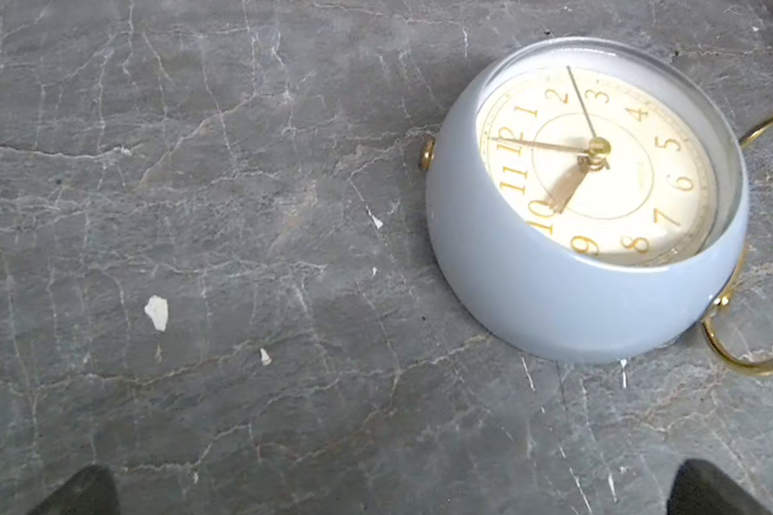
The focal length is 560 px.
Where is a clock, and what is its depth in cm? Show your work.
Position in the image: (583, 156)
Opposite edges: (587, 362), (688, 79)
Span in the image = sqrt((688 - 587)^2 + (362 - 79)^2) = 300 px
Physical span ≈ 7.8 cm
Distance from the camera = focal length * physical span / span in the image = 560 * 7.8 / 300 = 14.6 cm
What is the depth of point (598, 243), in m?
0.14
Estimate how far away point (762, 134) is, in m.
0.23
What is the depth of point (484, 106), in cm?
15.8
